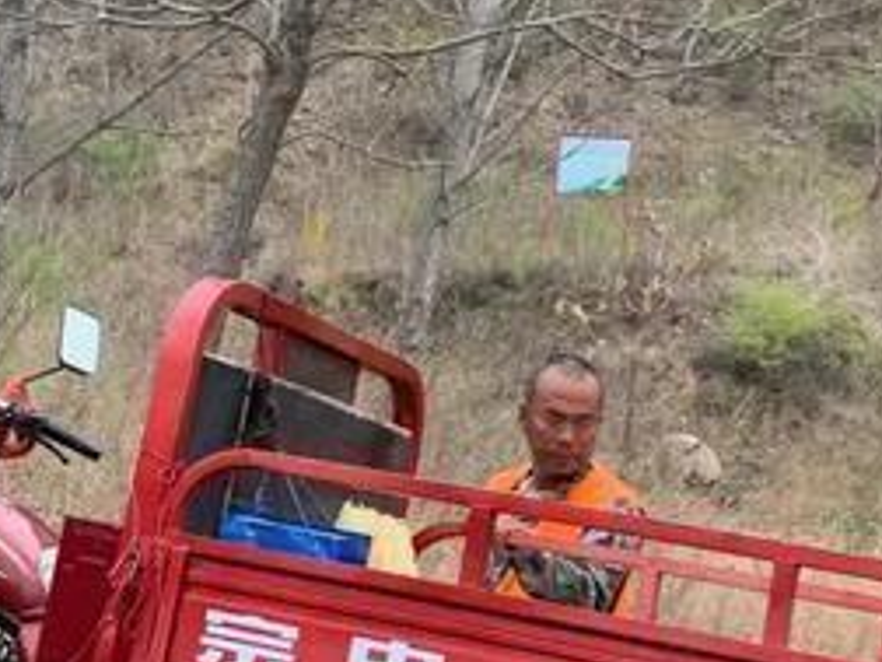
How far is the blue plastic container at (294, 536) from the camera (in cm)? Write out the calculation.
Opposite edges: (220, 529), (369, 548)
True size ≈ 31.3 cm
Size in the image = √((369 − 220)² + (548 − 529)²) = 150 px
Focal length ≈ 2310 px
Distance from the camera = focal length × true size / size in the image = 2310 × 31.3 / 150 = 482.0 cm
